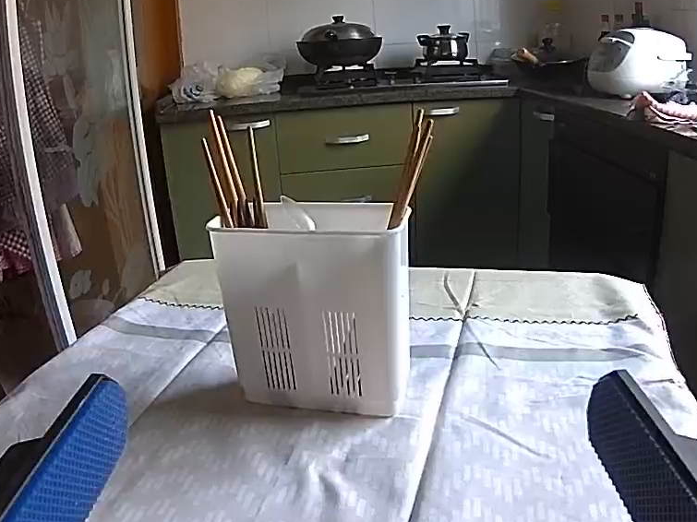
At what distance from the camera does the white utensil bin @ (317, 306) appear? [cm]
About 41 centimetres
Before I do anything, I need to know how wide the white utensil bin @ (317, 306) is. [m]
About 0.14 metres
